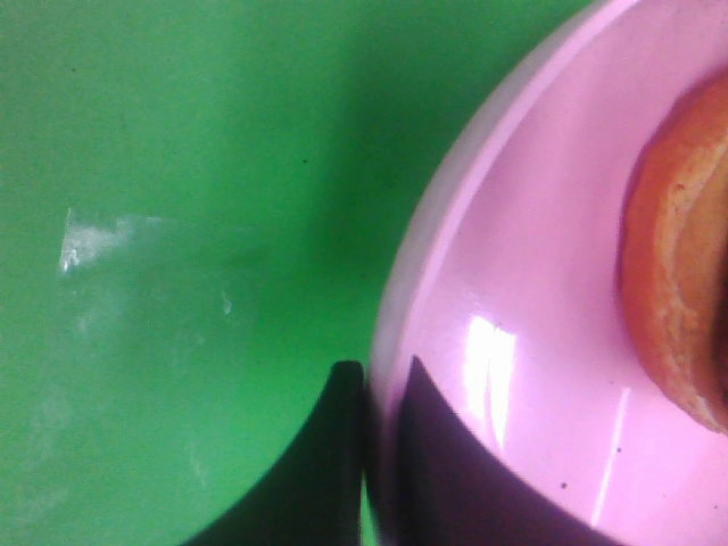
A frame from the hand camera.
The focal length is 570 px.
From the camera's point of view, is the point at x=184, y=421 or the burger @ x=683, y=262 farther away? point at x=184, y=421
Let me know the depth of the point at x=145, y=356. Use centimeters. 17.3
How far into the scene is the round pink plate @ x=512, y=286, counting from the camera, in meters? 0.129
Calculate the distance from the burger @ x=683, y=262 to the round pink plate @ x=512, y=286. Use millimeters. 37
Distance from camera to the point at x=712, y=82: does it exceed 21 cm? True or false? False.
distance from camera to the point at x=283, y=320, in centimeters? 18.3
